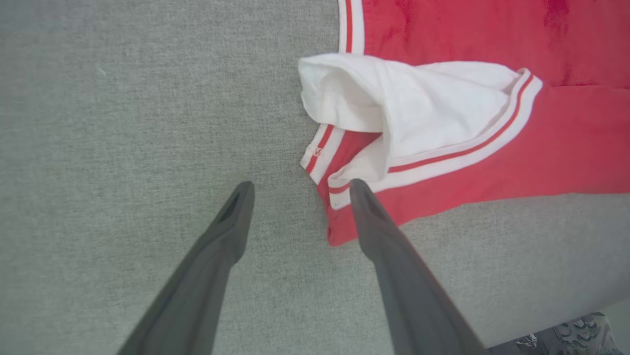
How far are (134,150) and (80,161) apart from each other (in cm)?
3.1

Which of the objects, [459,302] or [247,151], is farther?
[459,302]

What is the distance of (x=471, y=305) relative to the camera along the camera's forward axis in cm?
17.6

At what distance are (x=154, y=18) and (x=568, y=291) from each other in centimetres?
37.6

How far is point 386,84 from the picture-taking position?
0.118 m

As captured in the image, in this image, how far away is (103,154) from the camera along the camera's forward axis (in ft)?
0.436

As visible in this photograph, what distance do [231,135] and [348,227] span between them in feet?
0.291

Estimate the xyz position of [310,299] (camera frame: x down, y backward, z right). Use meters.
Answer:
(0.085, -0.154, -0.002)

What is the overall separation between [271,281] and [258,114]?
10.3cm

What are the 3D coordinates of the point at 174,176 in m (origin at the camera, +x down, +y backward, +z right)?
(0.005, -0.137, -0.080)

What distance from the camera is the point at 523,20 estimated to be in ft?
0.545

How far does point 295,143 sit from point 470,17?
148 mm

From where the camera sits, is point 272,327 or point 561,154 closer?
point 272,327

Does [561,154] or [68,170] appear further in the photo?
[561,154]

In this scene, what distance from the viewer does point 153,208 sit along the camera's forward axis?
137 millimetres

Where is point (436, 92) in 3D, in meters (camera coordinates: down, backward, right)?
(-0.041, -0.129, 0.066)

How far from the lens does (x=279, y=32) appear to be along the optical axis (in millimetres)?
145

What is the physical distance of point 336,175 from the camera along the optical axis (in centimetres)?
14.3

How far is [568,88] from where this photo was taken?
169 millimetres

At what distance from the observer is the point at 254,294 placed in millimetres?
148
